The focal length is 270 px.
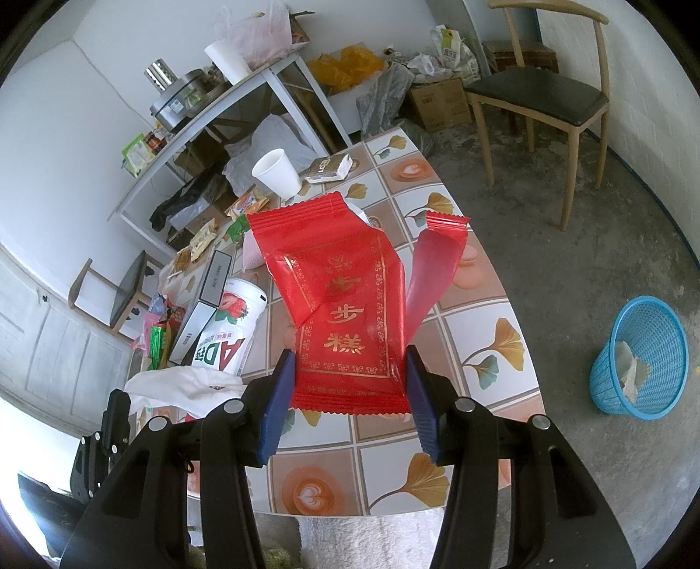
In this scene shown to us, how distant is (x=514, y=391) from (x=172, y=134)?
1382mm

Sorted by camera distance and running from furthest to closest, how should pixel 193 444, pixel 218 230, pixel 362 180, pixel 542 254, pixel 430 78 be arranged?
pixel 430 78, pixel 542 254, pixel 218 230, pixel 362 180, pixel 193 444

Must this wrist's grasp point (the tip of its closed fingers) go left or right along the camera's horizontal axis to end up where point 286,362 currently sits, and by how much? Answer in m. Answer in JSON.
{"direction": "left", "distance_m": 0.026}

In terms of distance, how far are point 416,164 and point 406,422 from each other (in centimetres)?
36.7

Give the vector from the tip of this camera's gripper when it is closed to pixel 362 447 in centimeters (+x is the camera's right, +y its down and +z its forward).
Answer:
(1.3, 10.2, 7.5)

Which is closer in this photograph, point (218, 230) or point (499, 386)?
point (499, 386)

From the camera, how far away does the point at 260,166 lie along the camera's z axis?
0.467 m

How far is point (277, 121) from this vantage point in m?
1.256

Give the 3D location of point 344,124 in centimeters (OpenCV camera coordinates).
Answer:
(-0.9, -98.2, 139.6)

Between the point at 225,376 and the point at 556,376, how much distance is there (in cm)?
71.6

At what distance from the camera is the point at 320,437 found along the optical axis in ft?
0.745

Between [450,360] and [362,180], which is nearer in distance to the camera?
[450,360]

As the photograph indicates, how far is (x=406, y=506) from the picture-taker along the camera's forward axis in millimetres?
159

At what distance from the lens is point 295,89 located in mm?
1192

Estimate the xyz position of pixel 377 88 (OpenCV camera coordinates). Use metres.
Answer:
(0.163, -1.044, 1.114)

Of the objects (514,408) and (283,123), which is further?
(283,123)

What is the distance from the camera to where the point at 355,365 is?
117 millimetres

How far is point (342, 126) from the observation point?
4.613 feet

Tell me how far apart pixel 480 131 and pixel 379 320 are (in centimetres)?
93.7

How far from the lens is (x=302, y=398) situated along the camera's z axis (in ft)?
0.386

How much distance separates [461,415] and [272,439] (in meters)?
0.059

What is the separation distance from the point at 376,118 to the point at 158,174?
1459mm

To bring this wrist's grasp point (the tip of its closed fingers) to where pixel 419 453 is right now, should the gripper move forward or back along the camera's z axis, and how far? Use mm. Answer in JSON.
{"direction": "forward", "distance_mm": 52}

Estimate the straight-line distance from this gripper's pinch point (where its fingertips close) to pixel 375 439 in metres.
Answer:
0.122

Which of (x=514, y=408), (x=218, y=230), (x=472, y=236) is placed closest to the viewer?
(x=514, y=408)

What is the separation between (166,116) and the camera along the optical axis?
0.770 metres

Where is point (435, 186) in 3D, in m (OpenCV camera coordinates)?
(0.126, -0.144, 0.347)
